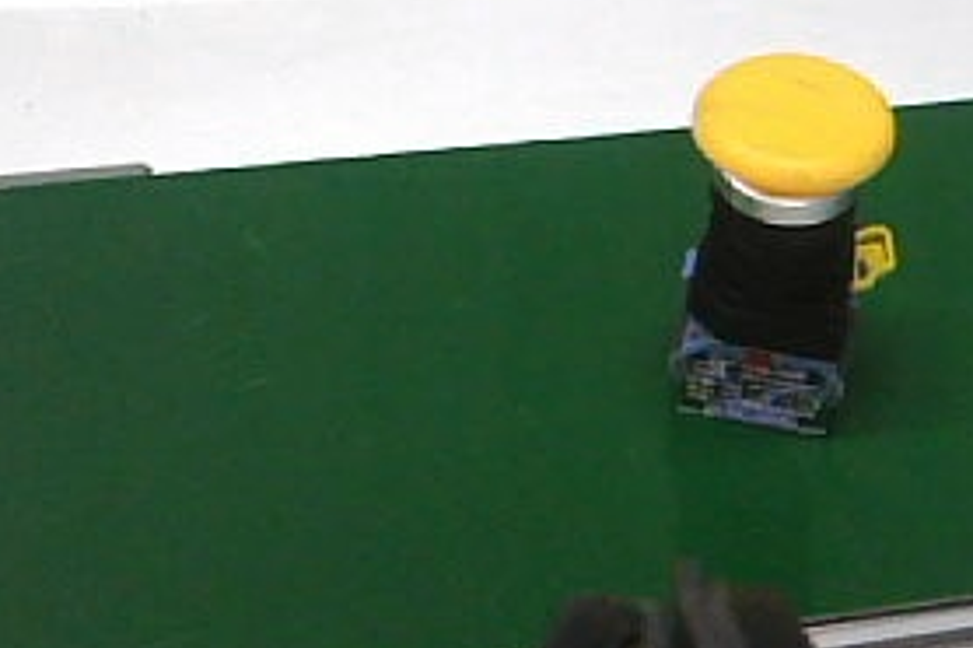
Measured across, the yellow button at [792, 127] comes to 3.7 cm.
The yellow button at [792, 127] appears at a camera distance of 31.9 cm.
